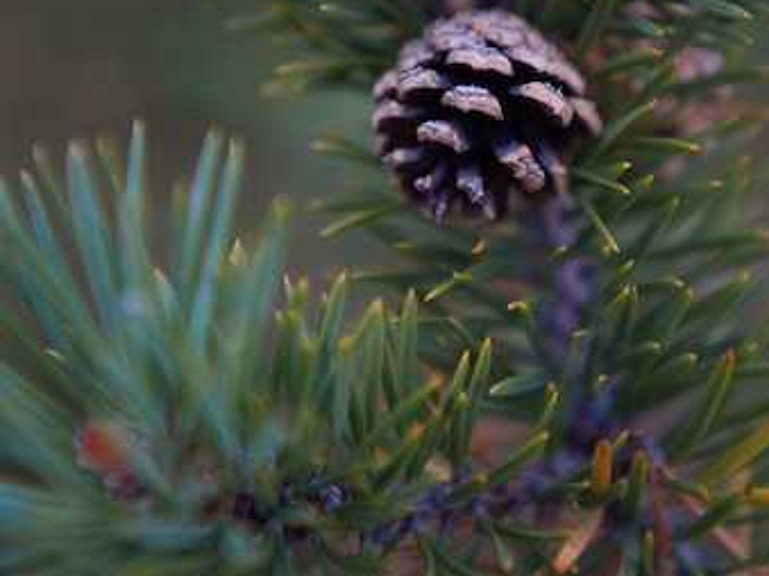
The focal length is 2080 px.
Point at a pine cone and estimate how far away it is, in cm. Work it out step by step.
Pixel: (479, 114)
Edge pixels: (379, 150), (581, 78)
Span in the image = sqrt((581 - 379)^2 + (150 - 78)^2) = 214 px
Actual span: about 3.3 cm
Distance = focal length * actual span / span in the image = 2080 * 3.3 / 214 = 32.1 cm
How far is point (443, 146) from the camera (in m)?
0.321
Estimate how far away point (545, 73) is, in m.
0.320
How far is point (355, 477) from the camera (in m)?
0.291
